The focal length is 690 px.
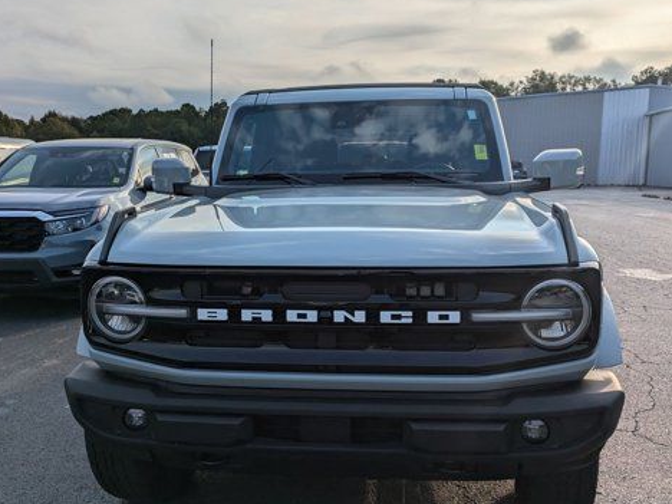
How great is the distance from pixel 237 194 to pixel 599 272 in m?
1.98

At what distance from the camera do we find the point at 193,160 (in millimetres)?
9960

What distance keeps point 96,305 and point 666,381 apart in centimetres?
401

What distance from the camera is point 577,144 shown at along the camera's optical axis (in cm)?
3642

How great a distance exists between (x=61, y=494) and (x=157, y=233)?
154 centimetres

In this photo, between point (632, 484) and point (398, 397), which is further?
point (632, 484)

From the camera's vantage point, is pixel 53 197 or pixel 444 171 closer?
pixel 444 171

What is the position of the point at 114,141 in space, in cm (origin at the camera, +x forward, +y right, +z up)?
(876, -284, 141)

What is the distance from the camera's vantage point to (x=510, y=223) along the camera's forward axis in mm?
2662

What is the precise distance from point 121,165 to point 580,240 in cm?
673

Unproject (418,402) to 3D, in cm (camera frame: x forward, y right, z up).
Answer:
(226, 27, -50)

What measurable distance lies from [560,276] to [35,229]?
5657 mm

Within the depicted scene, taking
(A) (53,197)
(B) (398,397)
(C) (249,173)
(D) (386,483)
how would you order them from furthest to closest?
1. (A) (53,197)
2. (C) (249,173)
3. (D) (386,483)
4. (B) (398,397)

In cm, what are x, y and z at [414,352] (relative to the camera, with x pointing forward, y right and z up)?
(232, 26, -34)

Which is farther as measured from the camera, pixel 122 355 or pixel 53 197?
pixel 53 197

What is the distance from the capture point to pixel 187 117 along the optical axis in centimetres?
1819

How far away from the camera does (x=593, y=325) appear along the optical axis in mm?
2335

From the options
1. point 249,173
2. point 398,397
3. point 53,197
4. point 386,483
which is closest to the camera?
point 398,397

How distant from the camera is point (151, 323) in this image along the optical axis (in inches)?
96.8

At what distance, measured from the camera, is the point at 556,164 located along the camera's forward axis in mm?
3979

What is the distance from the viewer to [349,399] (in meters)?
2.28

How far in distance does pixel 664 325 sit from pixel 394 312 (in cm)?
497

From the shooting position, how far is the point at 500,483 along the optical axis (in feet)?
10.9
